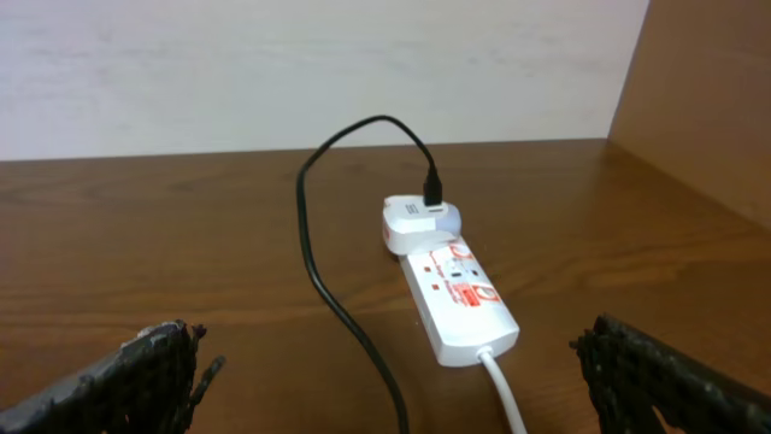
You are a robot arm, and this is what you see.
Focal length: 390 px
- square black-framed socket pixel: Not in view.
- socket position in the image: <458, 289>
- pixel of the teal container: Not in frame.
